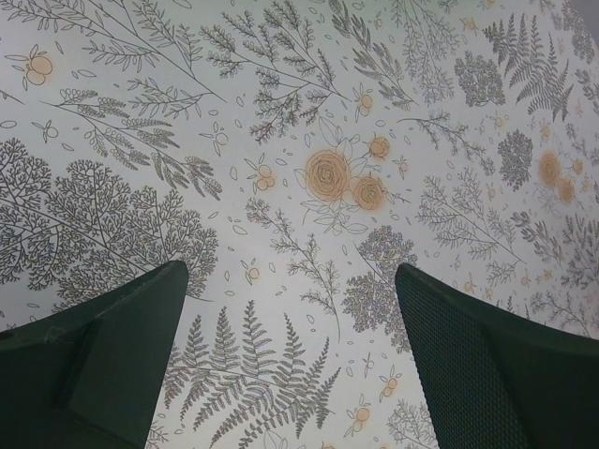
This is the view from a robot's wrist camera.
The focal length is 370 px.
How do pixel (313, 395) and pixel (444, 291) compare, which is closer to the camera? Pixel (444, 291).
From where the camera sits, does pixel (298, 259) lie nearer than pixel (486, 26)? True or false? True.
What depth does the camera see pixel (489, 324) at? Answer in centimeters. 8.4 centimetres.
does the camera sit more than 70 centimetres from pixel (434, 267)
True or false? False.
